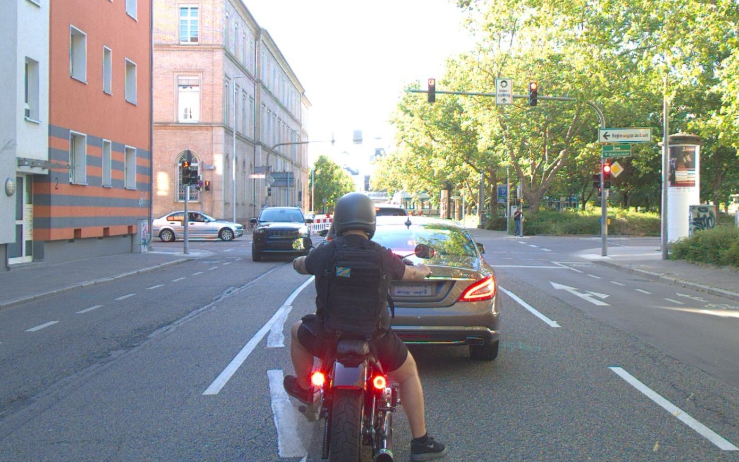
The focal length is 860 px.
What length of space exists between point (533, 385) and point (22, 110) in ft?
53.9

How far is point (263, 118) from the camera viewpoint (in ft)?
208

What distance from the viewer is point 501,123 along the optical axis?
54.8 m

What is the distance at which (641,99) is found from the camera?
50.4 metres

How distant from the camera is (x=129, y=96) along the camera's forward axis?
2962 centimetres

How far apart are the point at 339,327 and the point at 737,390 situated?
14.8ft

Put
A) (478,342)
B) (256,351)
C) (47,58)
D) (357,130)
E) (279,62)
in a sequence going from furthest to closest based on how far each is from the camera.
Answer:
(279,62) > (357,130) > (47,58) > (256,351) > (478,342)

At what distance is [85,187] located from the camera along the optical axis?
24.5 metres

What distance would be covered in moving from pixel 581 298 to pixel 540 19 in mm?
10408

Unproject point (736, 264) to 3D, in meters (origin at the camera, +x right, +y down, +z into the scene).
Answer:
(9.21, 0.82, 21.31)

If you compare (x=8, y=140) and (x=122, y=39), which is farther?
(x=122, y=39)

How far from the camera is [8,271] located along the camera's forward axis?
19963 millimetres

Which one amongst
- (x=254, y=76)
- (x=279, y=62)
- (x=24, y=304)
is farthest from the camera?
(x=279, y=62)

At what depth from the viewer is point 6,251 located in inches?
784

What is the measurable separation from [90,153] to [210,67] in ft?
79.6

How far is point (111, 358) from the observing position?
931 centimetres

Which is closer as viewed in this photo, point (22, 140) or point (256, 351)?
point (256, 351)

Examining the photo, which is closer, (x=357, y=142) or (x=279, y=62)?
(x=357, y=142)

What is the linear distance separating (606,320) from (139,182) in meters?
21.3

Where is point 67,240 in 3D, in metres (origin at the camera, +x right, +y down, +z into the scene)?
(-8.12, 0.23, 23.40)

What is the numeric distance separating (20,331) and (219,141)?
3763 cm

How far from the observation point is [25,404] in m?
7.15

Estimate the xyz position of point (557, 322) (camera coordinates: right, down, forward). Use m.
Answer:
(2.61, 1.21, 11.86)
